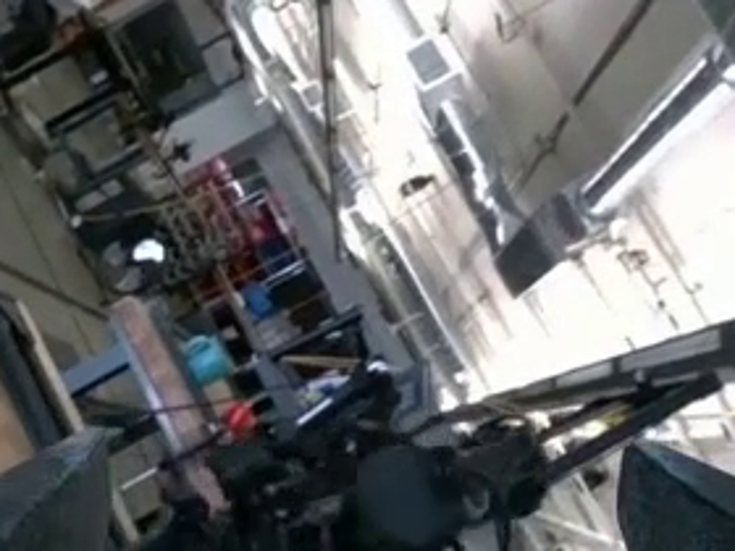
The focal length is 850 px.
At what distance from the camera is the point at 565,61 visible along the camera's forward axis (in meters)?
3.738

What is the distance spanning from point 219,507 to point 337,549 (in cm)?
9.1

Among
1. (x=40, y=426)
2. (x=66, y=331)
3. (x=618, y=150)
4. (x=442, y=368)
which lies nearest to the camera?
(x=40, y=426)

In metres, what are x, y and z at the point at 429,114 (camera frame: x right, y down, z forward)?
(0.315, -0.849, 4.637)

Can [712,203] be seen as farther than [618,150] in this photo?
No

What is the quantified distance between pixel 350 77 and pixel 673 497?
482.0 centimetres

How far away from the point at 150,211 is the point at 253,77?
0.943 m

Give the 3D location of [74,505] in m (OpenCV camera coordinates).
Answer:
(-0.034, 0.026, 0.094)

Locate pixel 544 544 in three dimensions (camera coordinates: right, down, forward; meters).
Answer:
(0.897, 1.377, 4.331)

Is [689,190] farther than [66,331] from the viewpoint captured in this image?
No

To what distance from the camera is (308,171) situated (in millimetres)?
4792

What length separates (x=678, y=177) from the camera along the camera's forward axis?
11.060 feet

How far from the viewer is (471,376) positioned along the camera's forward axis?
4.668 metres

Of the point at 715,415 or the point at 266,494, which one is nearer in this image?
the point at 266,494

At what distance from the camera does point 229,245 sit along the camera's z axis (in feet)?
15.616

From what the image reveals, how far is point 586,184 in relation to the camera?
3655mm

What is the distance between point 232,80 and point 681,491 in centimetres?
489.5

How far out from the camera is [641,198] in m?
3.647

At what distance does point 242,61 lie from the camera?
15.729 ft

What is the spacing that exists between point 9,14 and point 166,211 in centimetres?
138.4

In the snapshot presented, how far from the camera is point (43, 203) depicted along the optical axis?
203.28 inches

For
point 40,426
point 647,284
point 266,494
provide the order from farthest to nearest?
point 647,284 > point 40,426 > point 266,494

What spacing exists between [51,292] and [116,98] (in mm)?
1209
